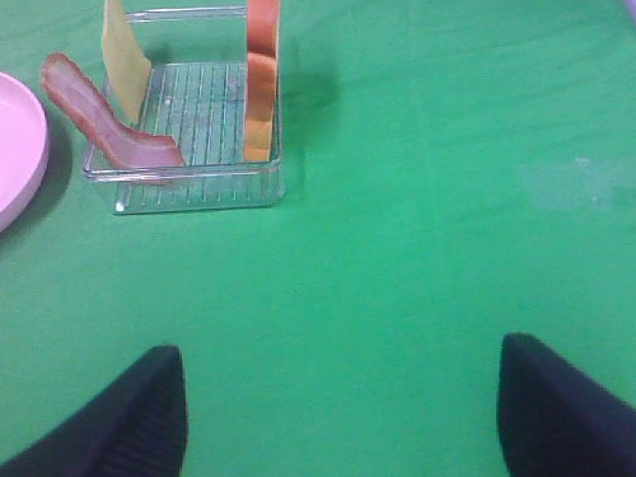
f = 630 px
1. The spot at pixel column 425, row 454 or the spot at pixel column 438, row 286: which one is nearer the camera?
spot at pixel column 425, row 454
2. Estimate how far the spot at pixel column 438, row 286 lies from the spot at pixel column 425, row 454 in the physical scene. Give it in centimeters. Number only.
10.9
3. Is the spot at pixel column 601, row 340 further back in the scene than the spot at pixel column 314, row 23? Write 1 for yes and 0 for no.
0
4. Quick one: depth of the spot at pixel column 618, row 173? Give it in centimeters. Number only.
46.9
